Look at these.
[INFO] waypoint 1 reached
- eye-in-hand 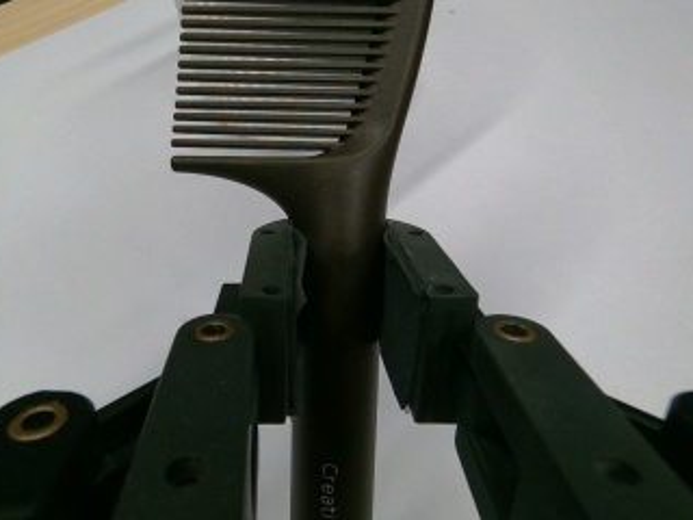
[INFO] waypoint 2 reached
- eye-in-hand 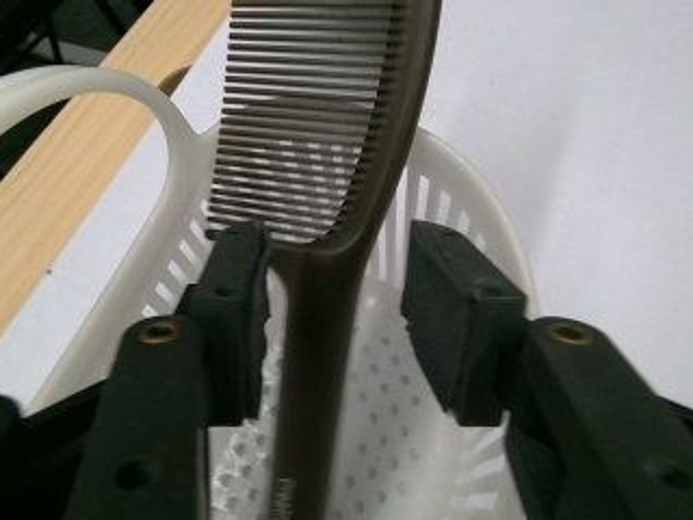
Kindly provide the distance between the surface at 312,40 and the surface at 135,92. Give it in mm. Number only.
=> 39
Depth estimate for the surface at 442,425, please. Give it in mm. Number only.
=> 170
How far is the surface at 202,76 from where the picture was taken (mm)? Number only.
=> 272
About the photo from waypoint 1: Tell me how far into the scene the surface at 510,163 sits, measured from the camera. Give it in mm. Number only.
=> 249
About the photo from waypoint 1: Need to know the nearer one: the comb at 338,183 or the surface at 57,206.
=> comb at 338,183
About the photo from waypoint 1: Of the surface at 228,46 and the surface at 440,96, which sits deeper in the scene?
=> surface at 440,96
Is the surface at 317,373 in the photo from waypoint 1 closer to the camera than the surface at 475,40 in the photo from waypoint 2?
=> yes
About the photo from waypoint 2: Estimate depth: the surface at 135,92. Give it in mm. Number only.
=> 95
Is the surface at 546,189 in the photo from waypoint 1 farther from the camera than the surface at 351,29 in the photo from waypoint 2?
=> yes
